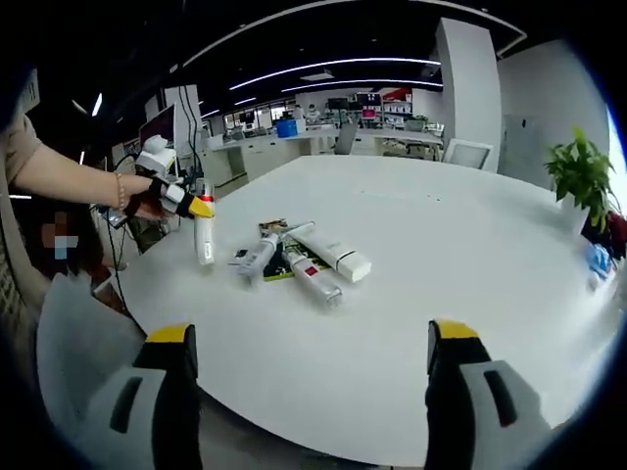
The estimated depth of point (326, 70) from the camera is 437.4cm.
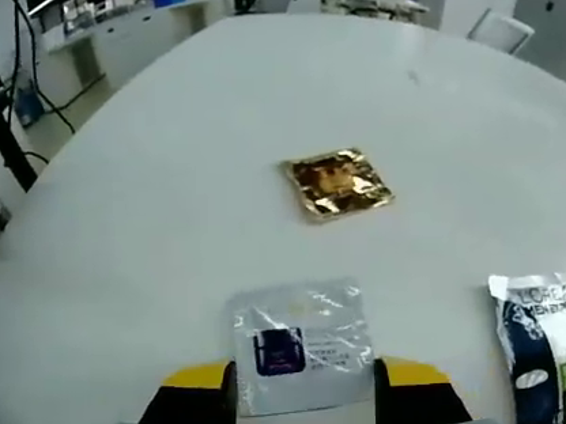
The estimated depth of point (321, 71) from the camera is 35.0cm.
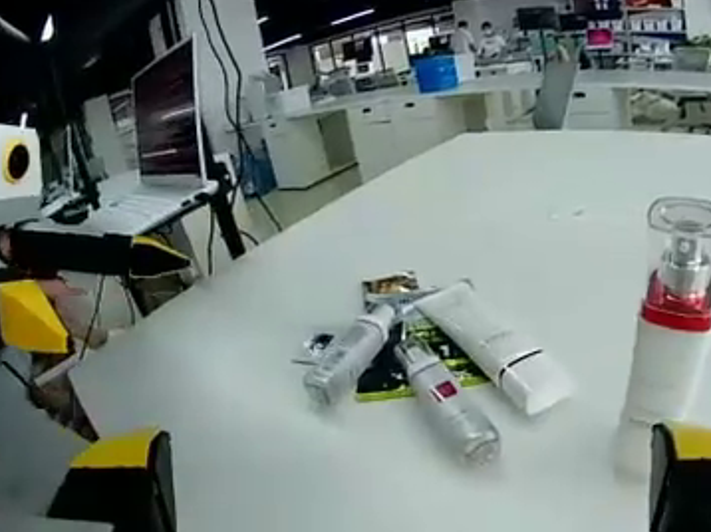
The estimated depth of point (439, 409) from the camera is 26.3cm.
